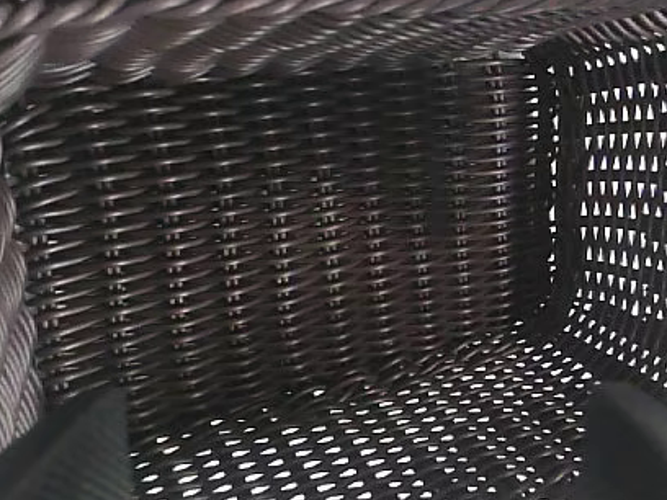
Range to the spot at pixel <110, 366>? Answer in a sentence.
The distance from the camera to the spot at pixel <110, 366> is 11.4 inches.
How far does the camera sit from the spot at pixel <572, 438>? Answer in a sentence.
From where the picture was taken, the spot at pixel <572, 438> is about 12.7 inches away.
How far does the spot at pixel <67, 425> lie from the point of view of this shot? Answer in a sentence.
The depth at the spot at pixel <67, 425> is 4.0 inches.
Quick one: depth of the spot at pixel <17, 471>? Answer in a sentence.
The picture puts the spot at pixel <17, 471> at a depth of 3.6 inches.
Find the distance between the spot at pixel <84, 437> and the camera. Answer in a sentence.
From the look of it, the spot at pixel <84, 437> is 4.0 inches from the camera.
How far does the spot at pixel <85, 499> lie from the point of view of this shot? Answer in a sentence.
In this image, the depth of the spot at pixel <85, 499> is roughly 4.0 inches.
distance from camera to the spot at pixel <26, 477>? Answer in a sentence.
The distance between the lens and the spot at pixel <26, 477> is 3.5 inches.
